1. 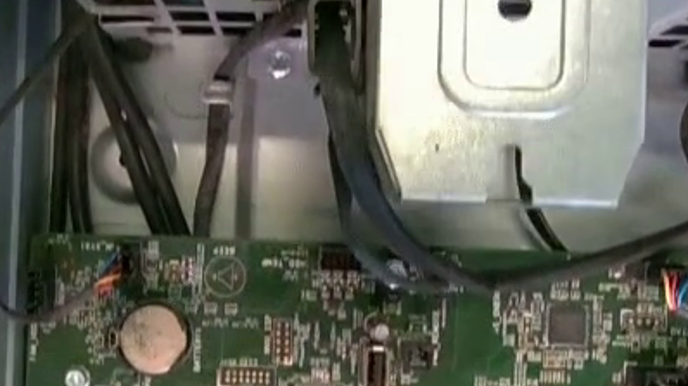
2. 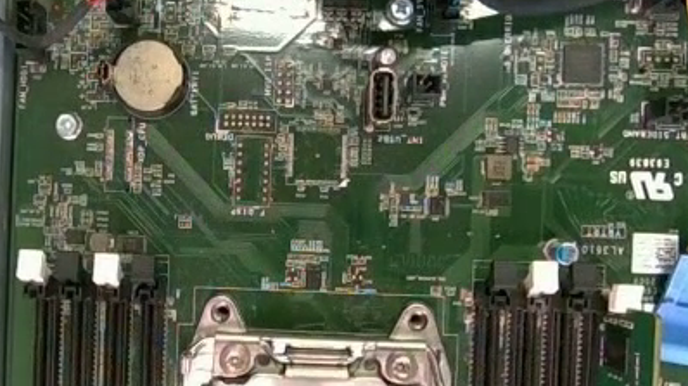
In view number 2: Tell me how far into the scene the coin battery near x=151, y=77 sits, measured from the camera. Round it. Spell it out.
Nineteen centimetres
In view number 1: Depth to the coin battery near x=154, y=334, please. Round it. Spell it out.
Twenty centimetres
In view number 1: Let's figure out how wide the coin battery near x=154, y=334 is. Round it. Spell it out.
Two centimetres
